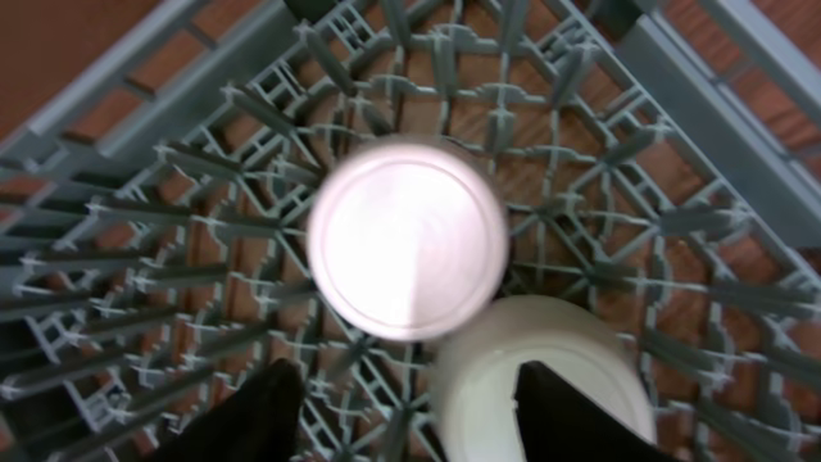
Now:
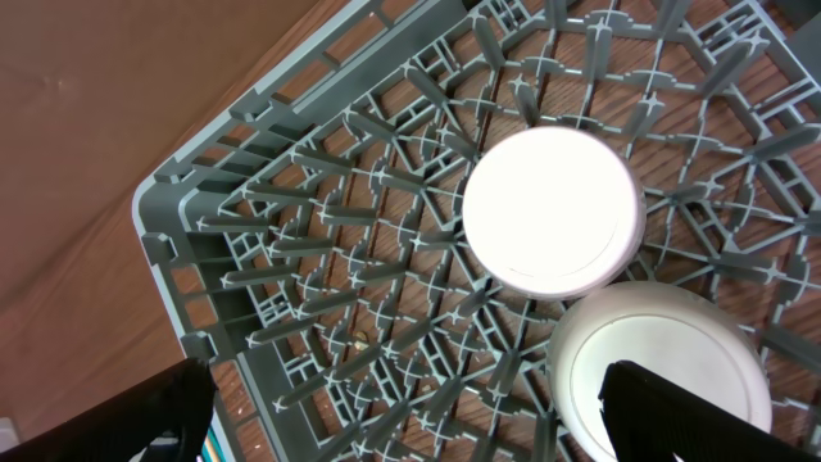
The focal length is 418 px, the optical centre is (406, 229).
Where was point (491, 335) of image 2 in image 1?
[377, 389]
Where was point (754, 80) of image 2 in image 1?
[594, 91]
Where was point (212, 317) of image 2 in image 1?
[5, 439]
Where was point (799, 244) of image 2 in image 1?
[656, 244]
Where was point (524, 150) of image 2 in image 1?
[375, 177]
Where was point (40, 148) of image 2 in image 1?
out of view
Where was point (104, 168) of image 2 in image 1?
out of view
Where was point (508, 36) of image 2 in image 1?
[355, 56]
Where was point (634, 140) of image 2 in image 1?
[495, 156]
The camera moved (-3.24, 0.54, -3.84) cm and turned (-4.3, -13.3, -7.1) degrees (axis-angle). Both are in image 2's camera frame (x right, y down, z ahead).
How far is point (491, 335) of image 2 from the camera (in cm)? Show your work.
In image 1: (377, 389)
Lens distortion: small
With the camera's turn undone = (377, 389) rotated by (4.3, 13.3, 7.1) degrees = (457, 356)
Shift in x = 457 - 491 = -34 px
Pixels from centre = 457 - 406 = 51 px
Depth = (focal length * move right - pixels from centre * move ahead) / shift = (418 * (-3.24) - 51 * (-3.84)) / (-34) = (-1354.32 - (-195.84)) / (-34) = -1158.48 / (-34) = 34.1 cm
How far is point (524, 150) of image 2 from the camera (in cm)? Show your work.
In image 1: (375, 177)
Lens distortion: small
With the camera's turn undone = (375, 177) rotated by (4.3, 13.3, 7.1) degrees = (482, 147)
Shift in x = 482 - 524 = -42 px
Pixels from centre = 482 - 406 = 76 px
Depth = (focal length * move right - pixels from centre * move ahead) / shift = (418 * (-3.24) - 76 * (-3.84)) / (-42) = (-1354.32 - (-291.84)) / (-42) = -1062.48 / (-42) = 25.3 cm
